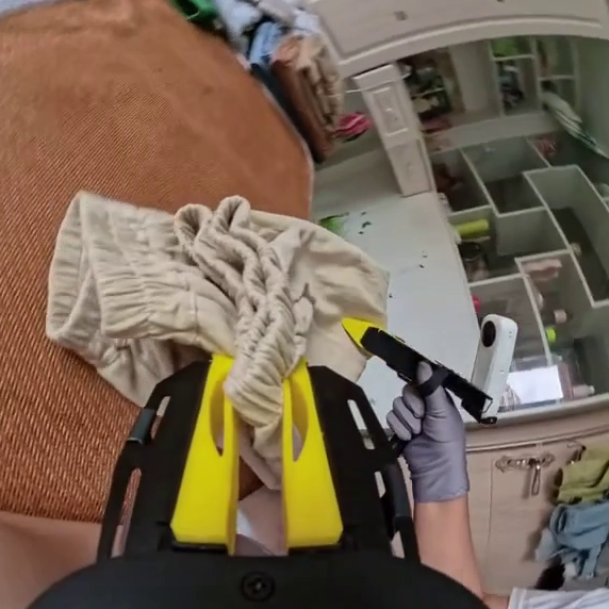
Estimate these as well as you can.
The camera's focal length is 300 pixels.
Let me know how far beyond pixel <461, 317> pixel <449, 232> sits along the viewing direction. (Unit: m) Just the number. 0.30
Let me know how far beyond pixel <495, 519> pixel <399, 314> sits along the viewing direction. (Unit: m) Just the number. 0.70
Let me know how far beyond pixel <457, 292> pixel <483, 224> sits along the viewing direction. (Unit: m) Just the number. 0.25
